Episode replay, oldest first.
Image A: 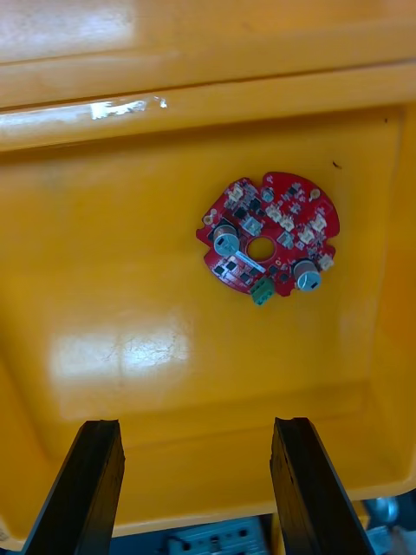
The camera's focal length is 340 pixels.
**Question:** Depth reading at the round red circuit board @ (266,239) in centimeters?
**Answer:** roughly 23.4 cm

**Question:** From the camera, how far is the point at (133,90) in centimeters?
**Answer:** roughly 13.8 cm

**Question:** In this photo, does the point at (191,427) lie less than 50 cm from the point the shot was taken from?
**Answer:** yes

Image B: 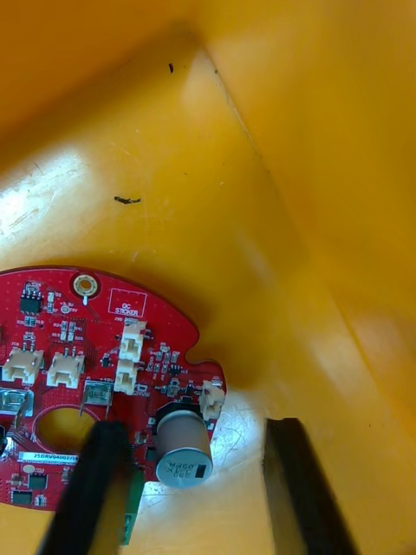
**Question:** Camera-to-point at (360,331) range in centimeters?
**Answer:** roughly 11.4 cm

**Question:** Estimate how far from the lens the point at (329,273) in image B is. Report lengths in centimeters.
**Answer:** roughly 10.9 cm

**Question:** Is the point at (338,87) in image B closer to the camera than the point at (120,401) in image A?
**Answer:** yes

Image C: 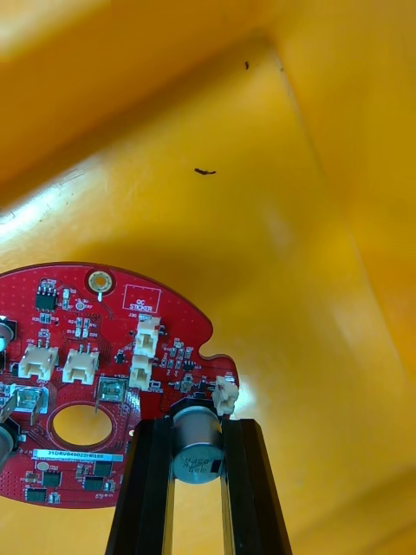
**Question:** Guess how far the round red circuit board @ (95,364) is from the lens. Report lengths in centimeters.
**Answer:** roughly 10.0 cm

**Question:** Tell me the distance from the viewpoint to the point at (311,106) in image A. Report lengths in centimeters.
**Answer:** roughly 14.6 cm

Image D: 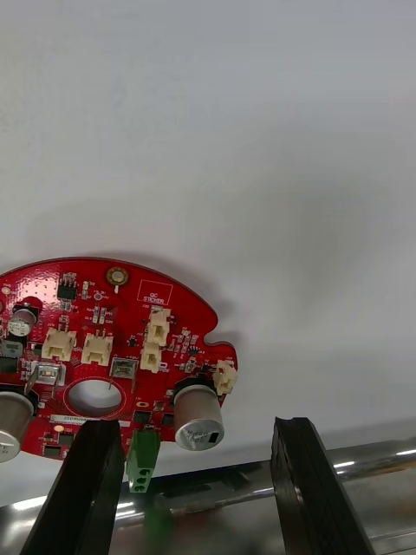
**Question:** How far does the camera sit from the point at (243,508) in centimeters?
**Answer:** roughly 13.9 cm

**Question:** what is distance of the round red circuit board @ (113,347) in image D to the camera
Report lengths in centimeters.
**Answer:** roughly 10.7 cm

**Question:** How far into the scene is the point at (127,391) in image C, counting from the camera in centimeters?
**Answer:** roughly 10.7 cm

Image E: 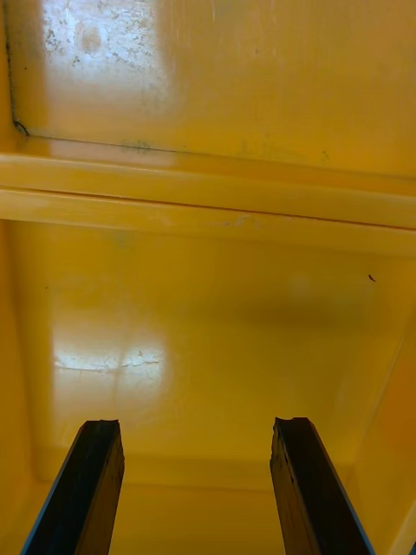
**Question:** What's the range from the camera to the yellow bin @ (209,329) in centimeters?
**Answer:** roughly 26.3 cm

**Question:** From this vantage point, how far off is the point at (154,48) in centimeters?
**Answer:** roughly 19.4 cm

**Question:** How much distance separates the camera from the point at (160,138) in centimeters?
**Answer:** roughly 21.2 cm

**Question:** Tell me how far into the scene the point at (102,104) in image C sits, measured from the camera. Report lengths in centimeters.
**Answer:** roughly 10.2 cm

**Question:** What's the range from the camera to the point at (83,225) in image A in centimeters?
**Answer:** roughly 22.5 cm

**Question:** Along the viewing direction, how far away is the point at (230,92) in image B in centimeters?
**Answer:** roughly 9.7 cm

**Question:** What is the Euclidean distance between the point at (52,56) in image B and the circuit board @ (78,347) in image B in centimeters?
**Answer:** roughly 7.3 cm

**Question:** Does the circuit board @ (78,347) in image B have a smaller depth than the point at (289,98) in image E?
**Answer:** yes

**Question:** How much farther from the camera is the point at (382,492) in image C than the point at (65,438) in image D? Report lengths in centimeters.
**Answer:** 6.3 cm

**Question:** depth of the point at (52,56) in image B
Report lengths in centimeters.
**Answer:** roughly 7.7 cm

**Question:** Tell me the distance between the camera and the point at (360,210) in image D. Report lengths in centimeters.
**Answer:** roughly 11.9 cm

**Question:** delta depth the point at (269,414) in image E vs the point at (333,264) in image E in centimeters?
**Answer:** roughly 5.3 cm

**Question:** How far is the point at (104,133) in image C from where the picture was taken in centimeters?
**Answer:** roughly 11.8 cm

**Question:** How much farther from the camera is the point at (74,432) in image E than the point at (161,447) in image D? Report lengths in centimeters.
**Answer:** 16.3 cm

